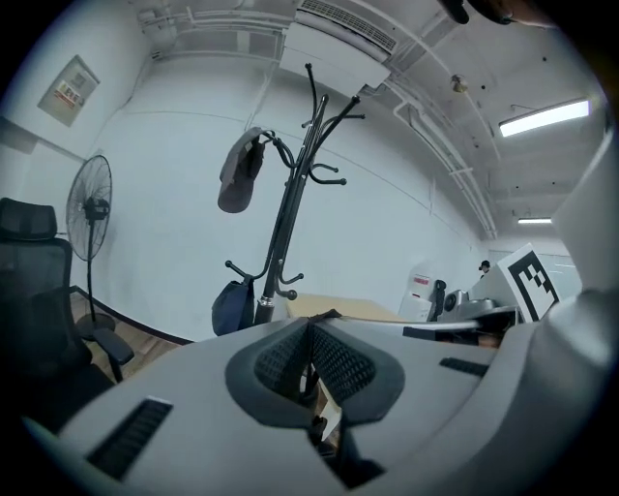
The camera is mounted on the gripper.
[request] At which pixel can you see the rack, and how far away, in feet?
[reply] x=291, y=203, 1.4 ft
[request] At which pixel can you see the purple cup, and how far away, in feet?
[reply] No purple cup in view, so I can't say.
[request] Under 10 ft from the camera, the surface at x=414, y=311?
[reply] yes
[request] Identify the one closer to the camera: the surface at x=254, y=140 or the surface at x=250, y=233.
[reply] the surface at x=254, y=140
